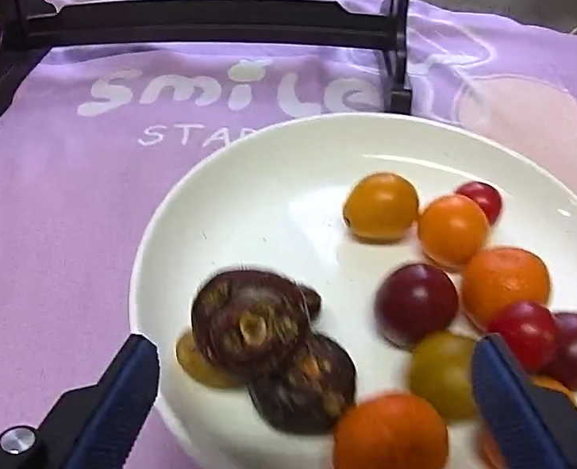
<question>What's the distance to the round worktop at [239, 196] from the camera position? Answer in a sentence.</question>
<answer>I can't answer that: there isn't a round worktop in the photo.</answer>
<question>Please report the distance between the lens and the white plate at [257, 187]. Tell me briefly.</question>
<answer>Maybe 0.280 meters.</answer>
<question>Where along the depth axis is the surface at [471, 221], counting from the camera? Tell me briefly.</question>
<answer>Depth: 0.238 meters.</answer>
<question>Where in the image do you see a dark brown fruit, and how far from the camera (in m)?</question>
<answer>[250, 320], 0.170 meters</answer>
